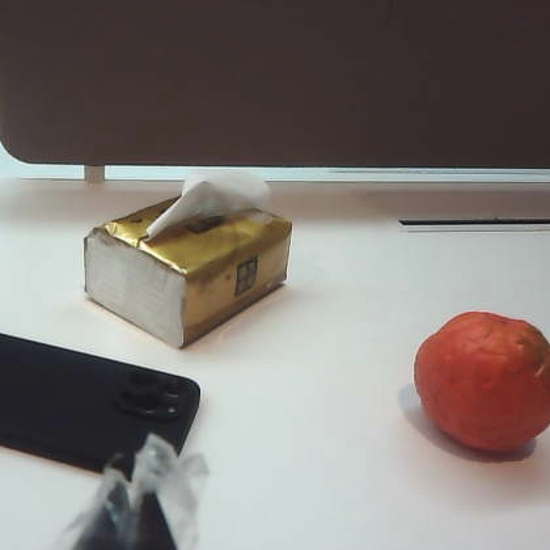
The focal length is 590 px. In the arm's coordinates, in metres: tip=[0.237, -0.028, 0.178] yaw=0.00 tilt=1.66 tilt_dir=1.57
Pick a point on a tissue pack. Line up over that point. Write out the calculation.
Tissue pack: pixel (176, 282)
Going straight down, the gripper lands: below the image
Gap right in the image ≈ 0.001 m
Gap up in the image ≈ 0.279 m
Image right, in the arm's axes = (cos(yaw), sin(yaw)) = (cos(0.00), sin(0.00)) = (1.000, 0.000)
Image up, in the arm's axes = (-sin(yaw), cos(yaw)) = (0.000, 1.000)
Move = gap right × image right + gap up × image up = 0.001 × (1.000, 0.000) + 0.279 × (0.000, 1.000) = (0.001, 0.279) m
New position = tip + move = (0.237, -0.028) + (0.001, 0.279) = (0.238, 0.251) m
Distance to move = √(0.001² + 0.279²) = 0.279 m
Lined up already (within 0.02 m)? 0.279 ≥ 0.02, so no
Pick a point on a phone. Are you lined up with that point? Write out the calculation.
Phone: pixel (66, 406)
Going straight down, the gripper lands: below the image
Gap right in the image ≈ -0.057 m
Gap up in the image ≈ 0.203 m
Image right, in the arm's axes = (cos(yaw), sin(yaw)) = (cos(0.00), sin(0.00)) = (1.000, 0.000)
Image up, in the arm's axes = (-sin(yaw), cos(yaw)) = (0.000, 1.000)
Move = gap right × image right + gap up × image up = -0.057 × (1.000, 0.000) + 0.203 × (0.000, 1.000) = (-0.057, 0.203) m
New position = tip + move = (0.237, -0.028) + (-0.057, 0.203) = (0.180, 0.175) m
Distance to move = √((-0.057)² + 0.203²) = 0.211 m
Lined up (within 0.02 m)? 0.211 ≥ 0.02, so no
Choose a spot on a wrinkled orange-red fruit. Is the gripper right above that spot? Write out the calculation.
Wrinkled orange-red fruit: pixel (487, 381)
Going straight down, the gripper lands: below the image
Gap right in the image ≈ 0.165 m
Gap up in the image ≈ 0.188 m
Image right, in the arm's axes = (cos(yaw), sin(yaw)) = (cos(0.00), sin(0.00)) = (1.000, 0.000)
Image up, in the arm's axes = (-sin(yaw), cos(yaw)) = (0.000, 1.000)
Move = gap right × image right + gap up × image up = 0.165 × (1.000, 0.000) + 0.188 × (0.000, 1.000) = (0.165, 0.188) m
New position = tip + move = (0.237, -0.028) + (0.165, 0.188) = (0.402, 0.160) m
Distance to move = √(0.165² + 0.188²) = 0.250 m
Lined up (within 0.02 m)? 0.250 ≥ 0.02, so no
